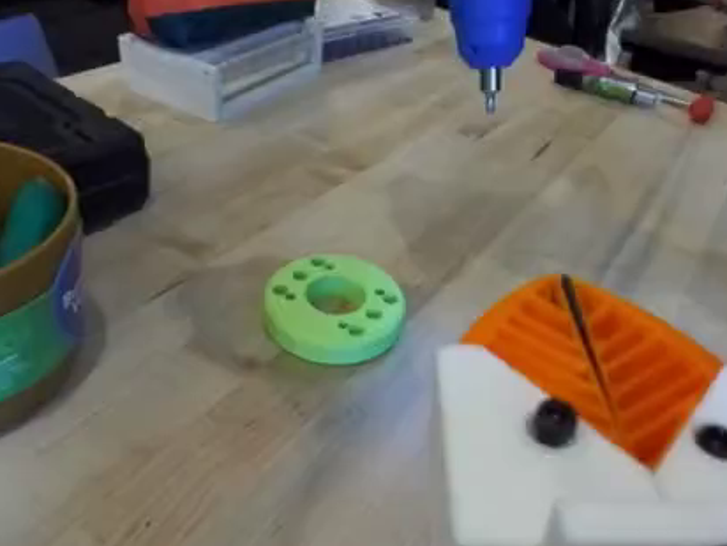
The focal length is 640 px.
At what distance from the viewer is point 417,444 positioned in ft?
1.135

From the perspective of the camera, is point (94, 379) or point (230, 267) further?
point (230, 267)

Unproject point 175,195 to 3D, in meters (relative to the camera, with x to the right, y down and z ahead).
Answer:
(-0.145, -0.060, 0.512)

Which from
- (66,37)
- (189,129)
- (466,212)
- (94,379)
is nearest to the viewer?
(94,379)

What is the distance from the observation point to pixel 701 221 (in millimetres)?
572

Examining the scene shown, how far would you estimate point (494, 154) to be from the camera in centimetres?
63.1

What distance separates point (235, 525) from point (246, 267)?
0.631ft

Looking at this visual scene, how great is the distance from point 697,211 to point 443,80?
1.089ft

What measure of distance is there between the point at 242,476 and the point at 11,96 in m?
0.338

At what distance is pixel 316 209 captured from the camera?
0.518 m

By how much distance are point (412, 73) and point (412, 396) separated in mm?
510

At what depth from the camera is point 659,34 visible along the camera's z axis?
1284 millimetres

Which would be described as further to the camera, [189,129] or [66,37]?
[66,37]

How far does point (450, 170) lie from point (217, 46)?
0.251 metres

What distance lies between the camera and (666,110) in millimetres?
782

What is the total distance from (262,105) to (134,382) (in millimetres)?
373

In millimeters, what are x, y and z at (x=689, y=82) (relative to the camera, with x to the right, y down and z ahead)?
(669, -392, 1277)

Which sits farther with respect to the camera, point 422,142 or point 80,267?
point 422,142

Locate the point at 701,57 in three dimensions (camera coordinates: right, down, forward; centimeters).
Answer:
(66.4, -42.3, 121.8)

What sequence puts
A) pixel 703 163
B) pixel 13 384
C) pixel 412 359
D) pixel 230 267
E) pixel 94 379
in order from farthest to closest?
pixel 703 163, pixel 230 267, pixel 412 359, pixel 94 379, pixel 13 384

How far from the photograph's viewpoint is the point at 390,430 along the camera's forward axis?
13.86 inches

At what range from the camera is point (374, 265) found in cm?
43.1

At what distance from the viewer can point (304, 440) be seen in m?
0.342
